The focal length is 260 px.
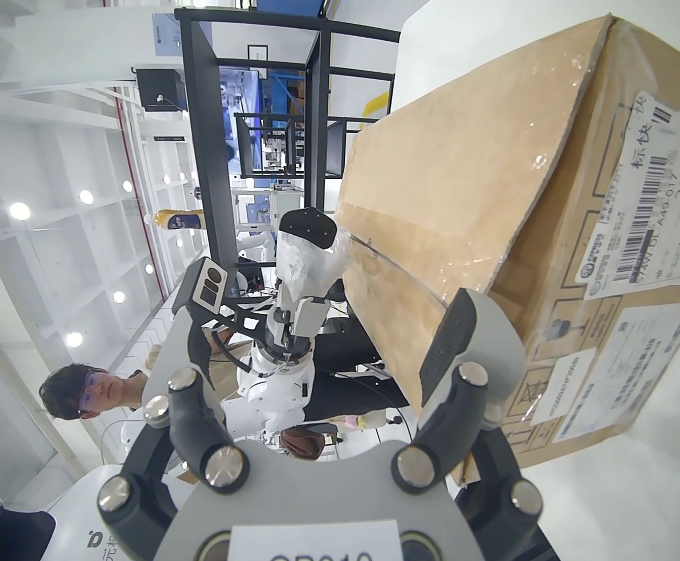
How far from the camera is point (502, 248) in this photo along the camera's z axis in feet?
0.34

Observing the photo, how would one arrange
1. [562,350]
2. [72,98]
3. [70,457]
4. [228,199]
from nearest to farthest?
1. [562,350]
2. [228,199]
3. [70,457]
4. [72,98]

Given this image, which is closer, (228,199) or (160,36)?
(228,199)

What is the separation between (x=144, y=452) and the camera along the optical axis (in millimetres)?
67

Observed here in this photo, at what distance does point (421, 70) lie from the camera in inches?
17.95

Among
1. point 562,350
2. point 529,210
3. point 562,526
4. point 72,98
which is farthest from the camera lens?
point 72,98

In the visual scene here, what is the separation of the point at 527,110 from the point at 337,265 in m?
0.20

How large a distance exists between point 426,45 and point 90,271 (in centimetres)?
555.4

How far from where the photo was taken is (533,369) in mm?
126

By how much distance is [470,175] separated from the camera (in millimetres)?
121

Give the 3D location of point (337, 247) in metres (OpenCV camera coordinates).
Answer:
(0.002, -0.035, 0.278)

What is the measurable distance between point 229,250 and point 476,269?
3.006ft

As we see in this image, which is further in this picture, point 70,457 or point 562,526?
point 70,457

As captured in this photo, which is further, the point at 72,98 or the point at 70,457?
the point at 72,98

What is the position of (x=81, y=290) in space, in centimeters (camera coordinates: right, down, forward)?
(-405.3, 13.0, 392.5)

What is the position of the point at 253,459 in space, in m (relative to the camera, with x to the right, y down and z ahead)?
(-0.020, 0.043, 0.062)

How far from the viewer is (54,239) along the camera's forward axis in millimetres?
3502

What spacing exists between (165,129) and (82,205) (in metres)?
1.78

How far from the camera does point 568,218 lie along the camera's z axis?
0.312ft

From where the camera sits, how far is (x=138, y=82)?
2.99 metres

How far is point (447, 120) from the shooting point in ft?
0.47

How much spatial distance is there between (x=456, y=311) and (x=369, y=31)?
856mm

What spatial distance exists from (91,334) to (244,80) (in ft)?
14.79
